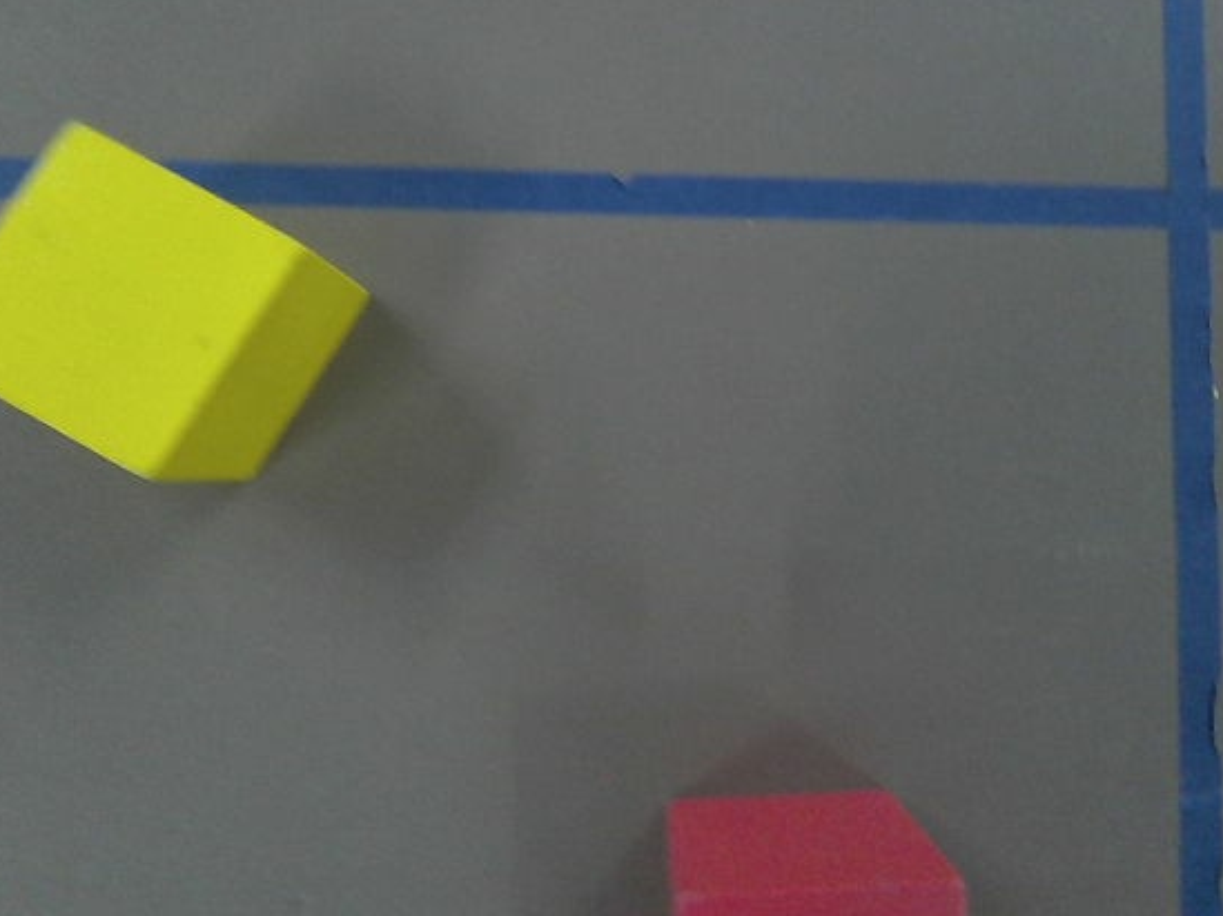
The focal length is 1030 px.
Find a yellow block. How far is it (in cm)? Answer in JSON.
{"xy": [130, 308], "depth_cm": 18.1}
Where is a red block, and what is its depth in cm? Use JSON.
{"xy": [876, 876], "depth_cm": 18.0}
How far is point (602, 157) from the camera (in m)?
0.236
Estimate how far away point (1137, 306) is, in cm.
23.8
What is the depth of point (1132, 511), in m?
0.234
